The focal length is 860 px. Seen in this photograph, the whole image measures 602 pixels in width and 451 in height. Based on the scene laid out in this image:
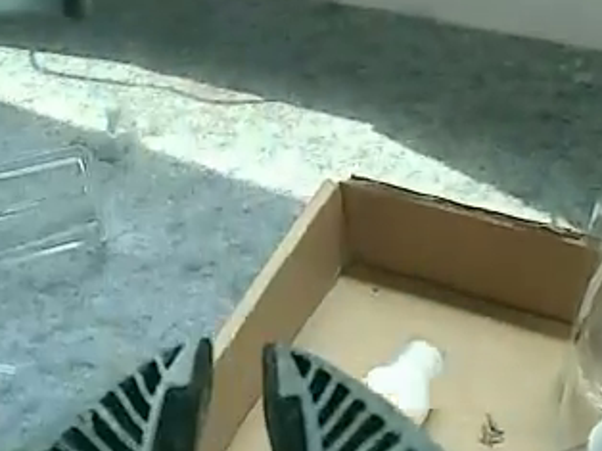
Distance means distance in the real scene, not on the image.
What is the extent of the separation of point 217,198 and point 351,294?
8.6cm

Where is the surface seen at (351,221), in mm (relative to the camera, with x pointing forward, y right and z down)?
(333, 20, -2)

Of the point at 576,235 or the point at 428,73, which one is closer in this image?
the point at 576,235

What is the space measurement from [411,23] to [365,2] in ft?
0.112

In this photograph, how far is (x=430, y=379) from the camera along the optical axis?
0.303 metres

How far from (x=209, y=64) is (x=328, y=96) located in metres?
0.073

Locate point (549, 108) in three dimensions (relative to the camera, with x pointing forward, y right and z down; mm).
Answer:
(421, 121, -57)

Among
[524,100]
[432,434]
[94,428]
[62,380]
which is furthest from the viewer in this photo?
[524,100]

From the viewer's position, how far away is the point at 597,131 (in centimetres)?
40.6

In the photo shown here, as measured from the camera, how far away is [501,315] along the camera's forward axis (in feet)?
1.057

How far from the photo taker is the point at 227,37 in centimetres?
48.7

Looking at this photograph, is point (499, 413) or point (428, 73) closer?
point (499, 413)

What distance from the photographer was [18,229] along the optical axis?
1.235 feet

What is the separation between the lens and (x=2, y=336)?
332 mm

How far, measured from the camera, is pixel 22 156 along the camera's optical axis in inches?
16.40

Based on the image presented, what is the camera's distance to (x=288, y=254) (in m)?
0.300

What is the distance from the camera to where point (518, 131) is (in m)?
0.409

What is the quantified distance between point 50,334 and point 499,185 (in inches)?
7.82

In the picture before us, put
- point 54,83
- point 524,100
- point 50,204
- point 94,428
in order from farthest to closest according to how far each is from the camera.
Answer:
1. point 54,83
2. point 524,100
3. point 50,204
4. point 94,428

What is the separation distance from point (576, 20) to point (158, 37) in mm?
230

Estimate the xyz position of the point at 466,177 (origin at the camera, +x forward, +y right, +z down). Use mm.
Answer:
(386, 74, -21)

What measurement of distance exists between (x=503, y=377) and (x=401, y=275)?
0.058 m

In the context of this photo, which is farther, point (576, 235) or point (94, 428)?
point (576, 235)
